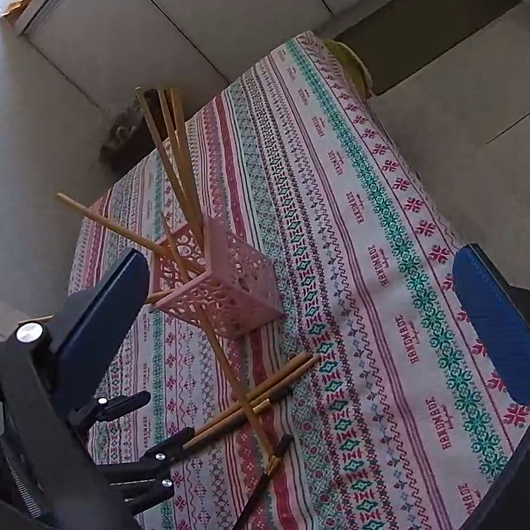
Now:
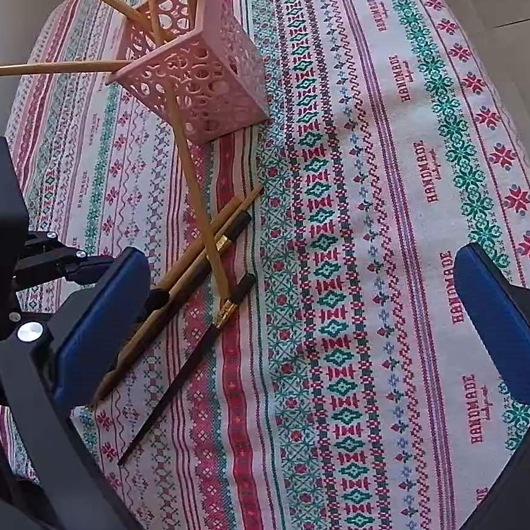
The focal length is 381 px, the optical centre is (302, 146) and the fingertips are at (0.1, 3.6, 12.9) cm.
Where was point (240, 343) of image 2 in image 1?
[287, 484]
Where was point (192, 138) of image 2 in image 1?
[227, 336]
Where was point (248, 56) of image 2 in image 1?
[258, 266]
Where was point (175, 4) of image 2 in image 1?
[189, 237]
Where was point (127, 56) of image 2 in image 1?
[161, 285]
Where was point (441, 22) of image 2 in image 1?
[408, 202]
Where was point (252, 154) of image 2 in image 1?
[275, 344]
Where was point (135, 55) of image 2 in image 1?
[167, 283]
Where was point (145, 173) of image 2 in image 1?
[195, 364]
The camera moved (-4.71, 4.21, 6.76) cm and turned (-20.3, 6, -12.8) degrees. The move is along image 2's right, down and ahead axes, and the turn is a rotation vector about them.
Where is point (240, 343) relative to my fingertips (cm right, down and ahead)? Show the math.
Match in image 1: (287, 484)
Lens distortion: too large to triangulate
Depth ≈ 20.8 cm
Right of the camera ≈ -3.8 cm
Down from the camera ≈ 12.0 cm
From the fingertips = (right, down, depth) − fingertips = (-3.8, 12.0, 20.8) − (0.1, 3.6, 12.9) = (-3.9, 8.4, 7.9) cm
Between the fingers? no
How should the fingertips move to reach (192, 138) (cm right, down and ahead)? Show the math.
Match in image 1: (227, 336)
Lens distortion: too large to triangulate
Depth ≈ 28.8 cm
Right of the camera ≈ -8.6 cm
Down from the camera ≈ -0.7 cm
From the fingertips = (right, down, depth) − fingertips = (-8.6, -0.7, 28.8) − (0.1, 3.6, 12.9) = (-8.7, -4.3, 15.9) cm
Between the fingers? no
